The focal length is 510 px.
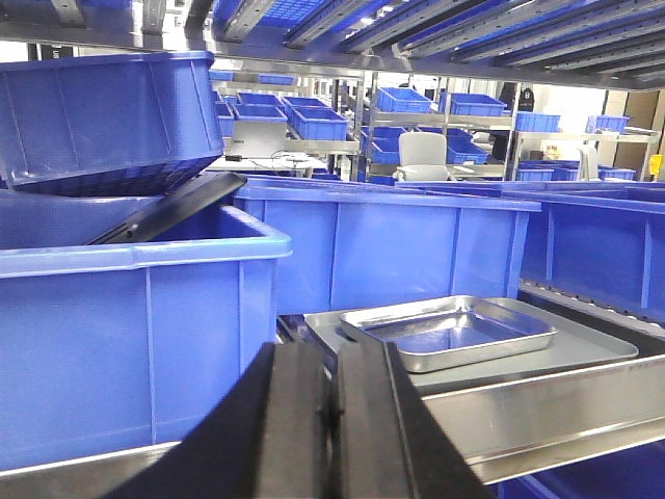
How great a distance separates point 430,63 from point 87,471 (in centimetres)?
121.8

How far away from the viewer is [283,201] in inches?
27.08

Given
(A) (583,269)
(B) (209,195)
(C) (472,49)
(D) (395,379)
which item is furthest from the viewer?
(C) (472,49)

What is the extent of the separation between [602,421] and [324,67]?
989mm

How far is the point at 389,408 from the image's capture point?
91 millimetres

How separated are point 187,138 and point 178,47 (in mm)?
338

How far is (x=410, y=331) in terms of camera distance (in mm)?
708

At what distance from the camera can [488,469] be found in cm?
47.2

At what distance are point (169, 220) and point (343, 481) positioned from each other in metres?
0.59

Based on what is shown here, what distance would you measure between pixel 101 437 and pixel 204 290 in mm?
137

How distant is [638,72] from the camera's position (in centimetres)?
152.3

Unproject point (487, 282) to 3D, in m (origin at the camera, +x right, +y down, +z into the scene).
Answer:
(0.267, 0.090, 0.826)

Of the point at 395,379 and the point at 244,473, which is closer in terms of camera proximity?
the point at 244,473

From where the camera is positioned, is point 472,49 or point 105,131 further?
point 472,49

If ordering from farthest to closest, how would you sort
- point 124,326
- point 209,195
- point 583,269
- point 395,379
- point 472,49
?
point 472,49 → point 583,269 → point 209,195 → point 124,326 → point 395,379

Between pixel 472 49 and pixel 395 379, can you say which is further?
pixel 472 49

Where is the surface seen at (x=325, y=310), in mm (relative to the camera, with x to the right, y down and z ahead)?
(7, 121, 739)

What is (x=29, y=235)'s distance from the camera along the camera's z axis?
2.501 ft

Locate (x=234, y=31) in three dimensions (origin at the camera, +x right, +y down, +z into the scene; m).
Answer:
(-0.183, -0.410, 1.089)

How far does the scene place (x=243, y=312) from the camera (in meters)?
0.44

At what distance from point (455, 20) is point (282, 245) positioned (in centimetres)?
84.9

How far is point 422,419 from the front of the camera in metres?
0.09

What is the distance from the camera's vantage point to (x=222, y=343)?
0.43 metres
